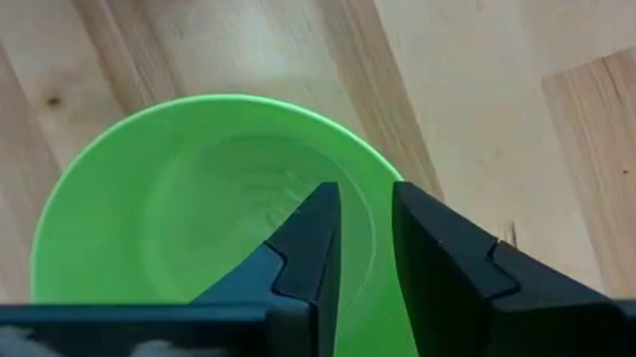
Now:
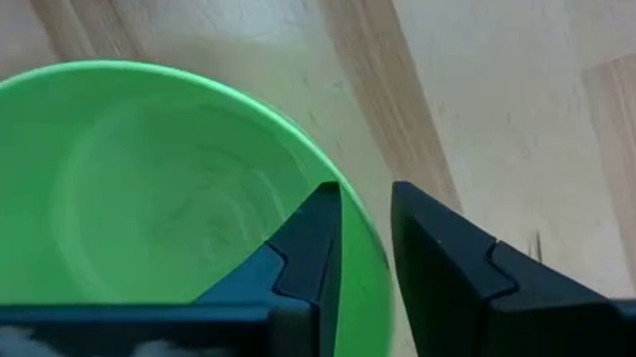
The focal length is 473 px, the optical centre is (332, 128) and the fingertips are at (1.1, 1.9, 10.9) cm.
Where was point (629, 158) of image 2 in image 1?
[587, 155]
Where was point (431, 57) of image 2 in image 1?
[415, 69]
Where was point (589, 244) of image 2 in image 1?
[559, 234]
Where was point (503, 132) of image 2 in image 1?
[479, 133]
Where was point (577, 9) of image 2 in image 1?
[534, 28]
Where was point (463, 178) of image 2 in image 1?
[446, 176]
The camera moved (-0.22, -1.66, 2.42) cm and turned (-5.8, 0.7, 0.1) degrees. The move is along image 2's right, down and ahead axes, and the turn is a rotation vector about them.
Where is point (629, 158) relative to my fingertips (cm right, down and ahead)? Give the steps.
Same point in image 1: (587, 155)
Lens distortion: small
Without the rotation = (587, 155) rotated by (5.8, -0.7, -0.1) degrees = (579, 107)
Parallax in y = 107 - 158 = -51 px
Pixels from centre = 107 - 128 = -21 px
Depth = (focal length * move down - pixels from centre * move ahead) / parallax = (473 * (-1.66) - (-21) * 2.42) / (-51) = (-785.18 - (-50.82)) / (-51) = -734.36 / (-51) = 14.4 cm
Right of the camera ≈ 9.2 cm
Down from the camera ≈ 0.9 cm
From the fingertips = (right, down, depth) - fingertips = (9.2, 0.9, 14.4) - (1.1, 1.9, 10.9) = (8.1, -1.0, 3.5) cm
Between the fingers? no
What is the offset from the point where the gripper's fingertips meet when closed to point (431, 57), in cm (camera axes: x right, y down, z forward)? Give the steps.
Same point in image 1: (415, 69)
Lens distortion: small
Without the rotation = (415, 69) rotated by (5.8, -0.7, -0.1) degrees = (410, 20)
Parallax in y = 20 - 57 = -37 px
Pixels from centre = 20 - 128 = -108 px
Depth = (focal length * move down - pixels from centre * move ahead) / parallax = (473 * (-1.66) - (-108) * 2.42) / (-37) = (-785.18 - (-261.36)) / (-37) = -523.82 / (-37) = 14.2 cm
Right of the camera = (x - centre x) * depth / focal length = (431 - 332) * 14.2 / 473 = 3.0 cm
Down from the camera = (y - centre y) * depth / focal length = (57 - 128) * 14.2 / 473 = -2.1 cm
From the fingertips = (right, down, depth) - fingertips = (3.0, -2.1, 14.2) - (1.1, 1.9, 10.9) = (1.9, -4.0, 3.3) cm
Between the fingers? no
